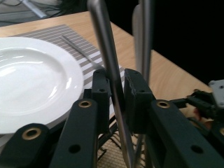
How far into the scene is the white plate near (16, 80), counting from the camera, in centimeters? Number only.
26.6
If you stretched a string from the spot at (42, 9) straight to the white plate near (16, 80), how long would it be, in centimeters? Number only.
184.2
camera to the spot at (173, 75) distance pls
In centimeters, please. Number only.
44.5
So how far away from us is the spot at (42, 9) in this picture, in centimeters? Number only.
175.6
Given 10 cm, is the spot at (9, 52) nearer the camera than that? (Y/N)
N
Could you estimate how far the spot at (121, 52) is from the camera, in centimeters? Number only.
44.7
